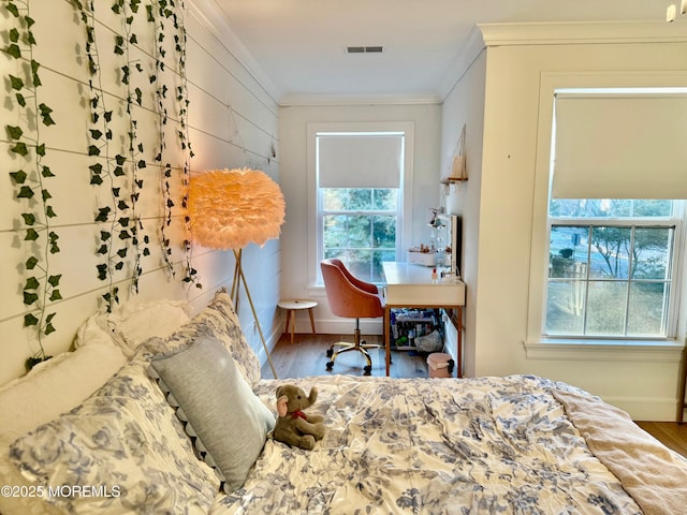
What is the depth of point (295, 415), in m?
1.539
